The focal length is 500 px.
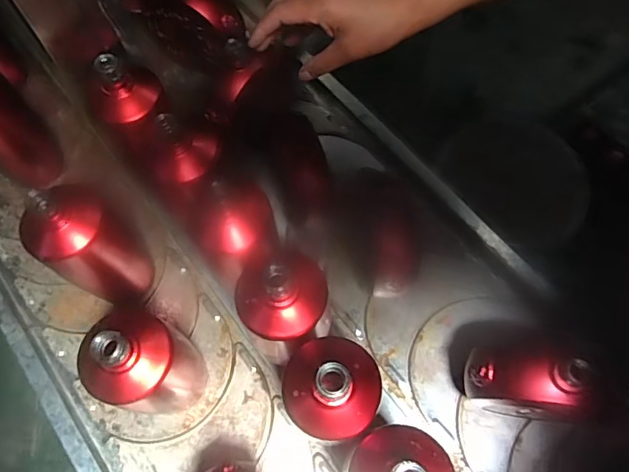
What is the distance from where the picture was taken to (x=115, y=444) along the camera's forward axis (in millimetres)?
553

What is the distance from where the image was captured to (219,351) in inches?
23.43

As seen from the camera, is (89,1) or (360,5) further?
(89,1)

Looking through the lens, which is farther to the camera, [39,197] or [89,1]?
[89,1]

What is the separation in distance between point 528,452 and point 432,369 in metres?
0.13

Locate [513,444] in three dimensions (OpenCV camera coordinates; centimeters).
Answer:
(21.9, 22.9, 55.2)

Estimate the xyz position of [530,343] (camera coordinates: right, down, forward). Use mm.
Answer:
(255, 127, 591)

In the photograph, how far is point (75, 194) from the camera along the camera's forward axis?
491mm

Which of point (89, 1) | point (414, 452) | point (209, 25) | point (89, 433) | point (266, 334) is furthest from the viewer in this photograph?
point (209, 25)

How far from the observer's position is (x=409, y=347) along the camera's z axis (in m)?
0.59

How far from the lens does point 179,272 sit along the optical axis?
2.070 ft

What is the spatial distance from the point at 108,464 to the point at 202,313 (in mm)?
190

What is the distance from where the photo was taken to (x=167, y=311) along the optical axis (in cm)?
61.3

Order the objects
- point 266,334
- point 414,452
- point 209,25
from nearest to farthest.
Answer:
point 414,452, point 266,334, point 209,25

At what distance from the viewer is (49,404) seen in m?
0.56

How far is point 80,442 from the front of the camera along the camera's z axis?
1.803 ft

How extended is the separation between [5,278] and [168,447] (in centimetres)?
29.4

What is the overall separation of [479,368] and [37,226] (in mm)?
433

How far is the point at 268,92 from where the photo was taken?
0.70 metres

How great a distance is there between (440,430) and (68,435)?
40.9 centimetres

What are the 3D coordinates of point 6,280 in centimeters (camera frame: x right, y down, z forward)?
(-38.1, 5.6, 62.2)

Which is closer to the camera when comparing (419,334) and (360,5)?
(360,5)

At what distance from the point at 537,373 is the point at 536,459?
15.2 cm
